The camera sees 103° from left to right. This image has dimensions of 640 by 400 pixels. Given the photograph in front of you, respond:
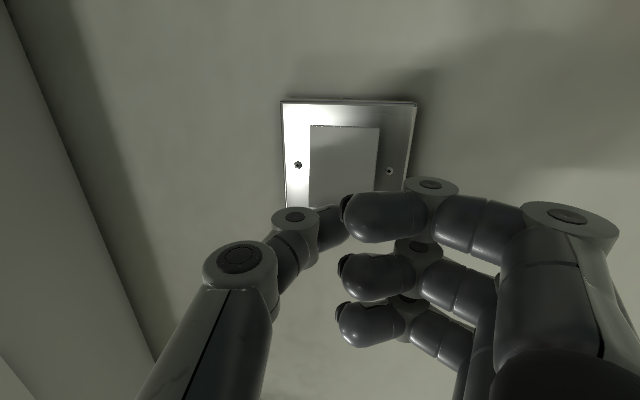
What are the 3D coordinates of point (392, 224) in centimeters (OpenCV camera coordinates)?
(2.6, 0.9, 9.3)

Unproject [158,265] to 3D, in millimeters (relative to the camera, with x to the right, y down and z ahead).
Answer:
(-164, 67, 262)

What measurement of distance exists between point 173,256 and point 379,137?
0.224 meters

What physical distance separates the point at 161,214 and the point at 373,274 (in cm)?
21.0

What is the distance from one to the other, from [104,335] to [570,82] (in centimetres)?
43.7

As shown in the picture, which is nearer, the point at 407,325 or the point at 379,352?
the point at 407,325

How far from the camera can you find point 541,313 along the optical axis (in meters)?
0.049

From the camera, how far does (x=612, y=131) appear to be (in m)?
0.149

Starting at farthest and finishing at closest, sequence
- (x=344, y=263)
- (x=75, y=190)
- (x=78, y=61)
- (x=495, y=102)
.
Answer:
(x=75, y=190) > (x=78, y=61) > (x=495, y=102) > (x=344, y=263)

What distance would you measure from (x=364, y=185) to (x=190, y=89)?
0.138m

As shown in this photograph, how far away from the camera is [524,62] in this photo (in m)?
0.142

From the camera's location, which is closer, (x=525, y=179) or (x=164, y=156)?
(x=525, y=179)

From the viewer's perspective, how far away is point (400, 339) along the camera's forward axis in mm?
130

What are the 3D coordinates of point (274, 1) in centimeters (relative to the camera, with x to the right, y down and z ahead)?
(-2.6, -11.5, 15.0)

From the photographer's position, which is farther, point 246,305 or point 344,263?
point 344,263

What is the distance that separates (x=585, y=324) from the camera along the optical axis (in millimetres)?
44

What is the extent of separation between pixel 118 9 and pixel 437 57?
0.202 metres

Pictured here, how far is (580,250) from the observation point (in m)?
0.066

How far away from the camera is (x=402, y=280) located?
0.109m

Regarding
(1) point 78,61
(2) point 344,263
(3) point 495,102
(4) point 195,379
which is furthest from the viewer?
(1) point 78,61

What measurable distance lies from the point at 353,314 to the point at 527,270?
0.078m

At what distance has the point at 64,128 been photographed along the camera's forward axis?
212mm

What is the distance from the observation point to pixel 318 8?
14.8cm
